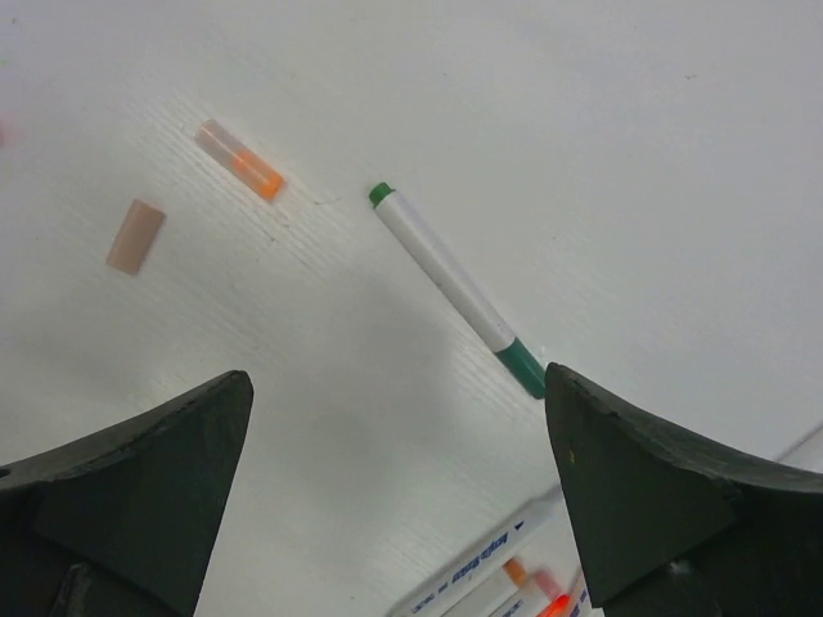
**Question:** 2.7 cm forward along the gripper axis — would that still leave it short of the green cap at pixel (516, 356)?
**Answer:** yes

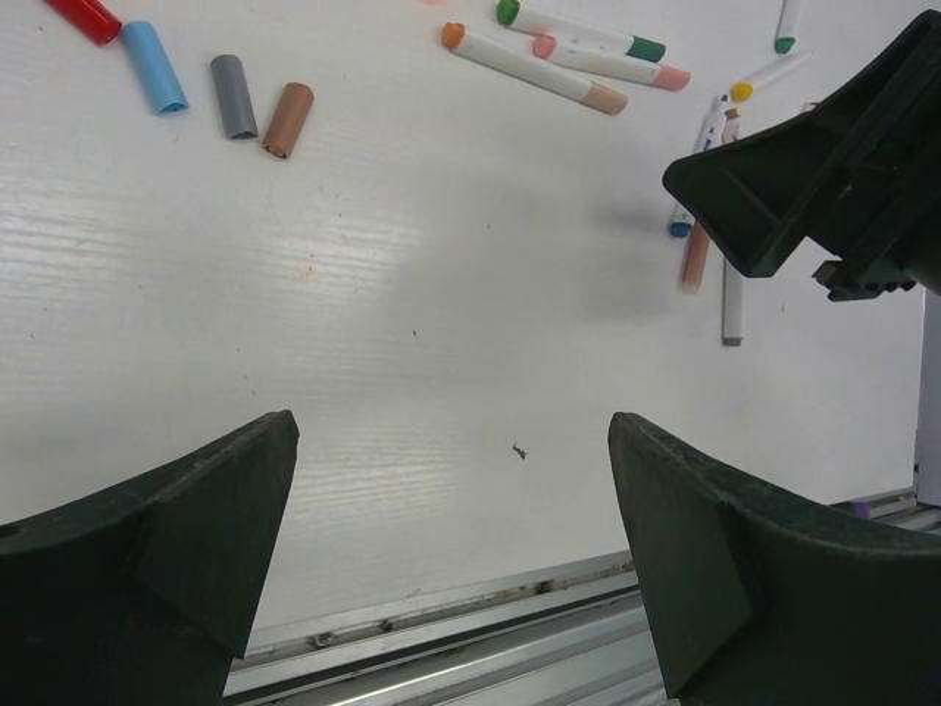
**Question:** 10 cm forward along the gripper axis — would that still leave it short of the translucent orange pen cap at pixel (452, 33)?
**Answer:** yes

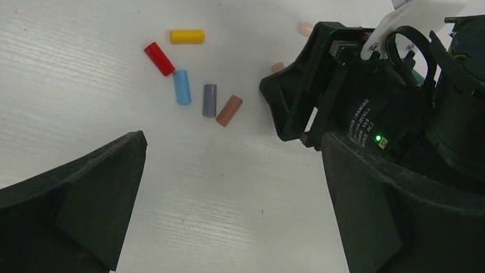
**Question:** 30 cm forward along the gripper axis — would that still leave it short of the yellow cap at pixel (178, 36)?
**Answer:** no

